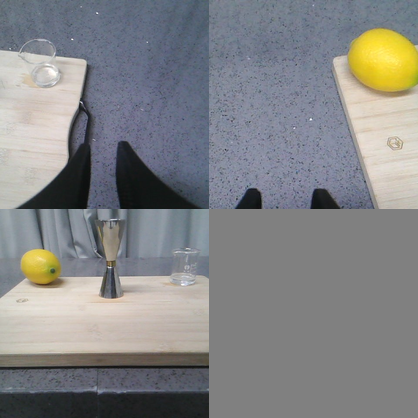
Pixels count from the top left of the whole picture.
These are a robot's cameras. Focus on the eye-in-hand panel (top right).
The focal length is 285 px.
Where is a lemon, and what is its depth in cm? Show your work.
Position in the image: (385, 60)
Opposite edges: (385, 28), (385, 91)
Size in the image = 91 − 28 = 63 px
Physical size ≈ 6.9 cm
Depth = focal length × physical size / size in the image = 285 × 6.9 / 63 = 31.2 cm
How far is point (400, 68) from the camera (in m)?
0.30
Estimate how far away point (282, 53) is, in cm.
41.7
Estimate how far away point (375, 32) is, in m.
0.32
